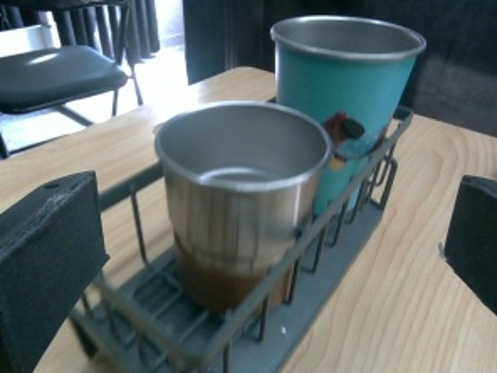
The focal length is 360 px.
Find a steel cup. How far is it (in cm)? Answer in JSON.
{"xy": [240, 202], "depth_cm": 13.5}
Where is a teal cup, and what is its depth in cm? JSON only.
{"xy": [341, 93], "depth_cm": 18.6}
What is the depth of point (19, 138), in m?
1.574
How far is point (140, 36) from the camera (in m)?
2.298
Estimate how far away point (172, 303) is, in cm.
19.0
